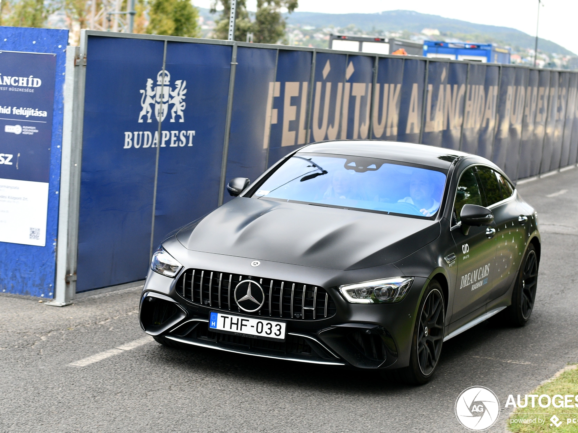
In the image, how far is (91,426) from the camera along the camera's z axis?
15.7 ft

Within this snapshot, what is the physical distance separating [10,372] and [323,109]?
24.9 ft

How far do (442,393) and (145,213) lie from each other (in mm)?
4118

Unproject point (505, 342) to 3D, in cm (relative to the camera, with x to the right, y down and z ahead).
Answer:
(190, 110, 754)

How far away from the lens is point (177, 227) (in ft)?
30.9

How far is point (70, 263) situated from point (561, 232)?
8.95 meters

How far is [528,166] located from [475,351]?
52.5 ft

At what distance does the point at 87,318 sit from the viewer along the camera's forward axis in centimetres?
742

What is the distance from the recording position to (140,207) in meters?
8.78

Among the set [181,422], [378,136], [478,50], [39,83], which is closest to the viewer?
[181,422]

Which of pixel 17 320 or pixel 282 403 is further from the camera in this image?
pixel 17 320

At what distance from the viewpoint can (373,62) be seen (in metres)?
14.1

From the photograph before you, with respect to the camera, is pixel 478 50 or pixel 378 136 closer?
pixel 378 136

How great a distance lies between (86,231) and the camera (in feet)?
26.5

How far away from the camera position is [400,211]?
6560 mm

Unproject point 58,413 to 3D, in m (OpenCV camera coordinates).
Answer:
(-1.35, 1.16, 4.98)

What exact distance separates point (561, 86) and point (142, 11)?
1448 inches

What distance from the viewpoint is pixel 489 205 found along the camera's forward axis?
7431 mm

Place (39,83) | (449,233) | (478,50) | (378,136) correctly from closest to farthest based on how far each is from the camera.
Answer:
(449,233)
(39,83)
(378,136)
(478,50)

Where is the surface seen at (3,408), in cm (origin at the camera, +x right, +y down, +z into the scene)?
(-169, 114, 501)

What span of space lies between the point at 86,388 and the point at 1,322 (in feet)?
6.38

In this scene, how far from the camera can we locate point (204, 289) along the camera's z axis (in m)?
5.68
